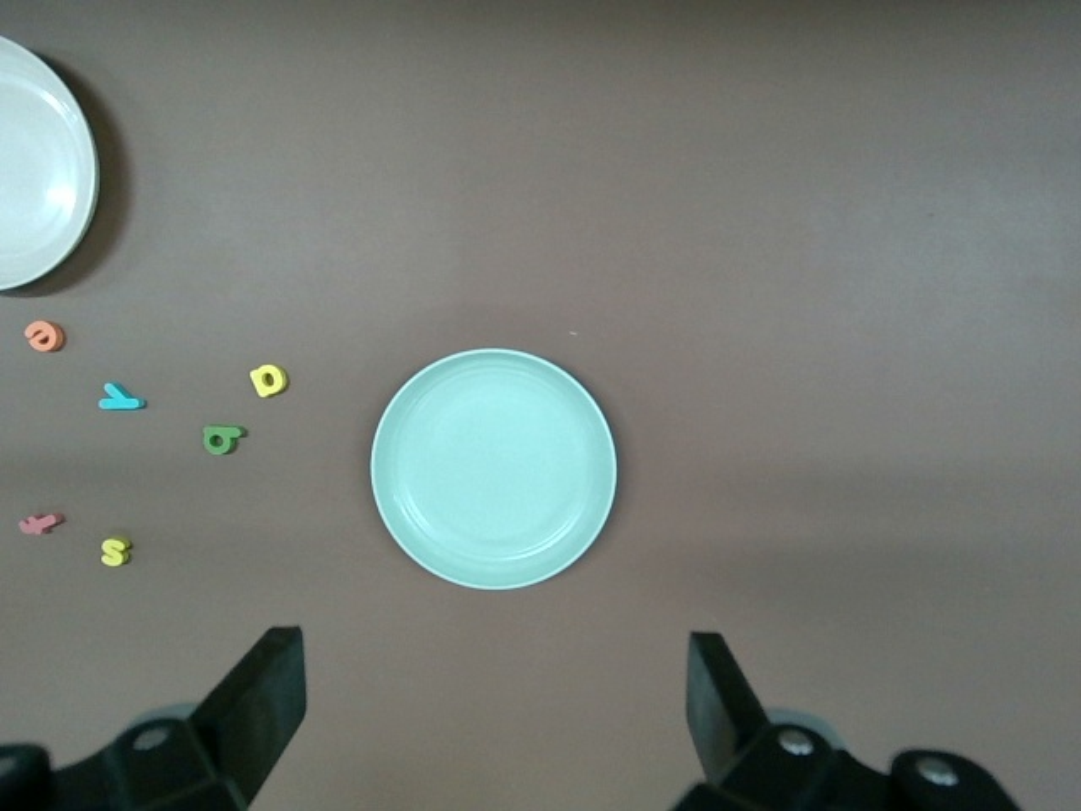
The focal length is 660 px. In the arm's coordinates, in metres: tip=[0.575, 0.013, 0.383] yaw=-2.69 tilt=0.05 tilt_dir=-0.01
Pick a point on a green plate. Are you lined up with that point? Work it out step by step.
Green plate: pixel (494, 468)
Where the gripper would land: (548, 437)
Gap right in the image: about -0.046 m
Gap up in the image: about -0.026 m
Image right, in the arm's axes = (cos(yaw), sin(yaw)) = (cos(-2.69), sin(-2.69)) = (-0.900, -0.436)
Image up, in the arm's axes = (-sin(yaw), cos(yaw)) = (0.436, -0.900)
Move = gap right * image right + gap up * image up = -0.046 * (-0.900, -0.436) + (-0.026) * (0.436, -0.900) = (0.030, 0.043) m
Goal = tip + move = (0.575, 0.013) + (0.030, 0.043) = (0.605, 0.056) m
Length of the move = sqrt(0.030^2 + 0.043^2) = 0.052 m
Lined up (within 0.02 m)? 0.052 >= 0.02, so no
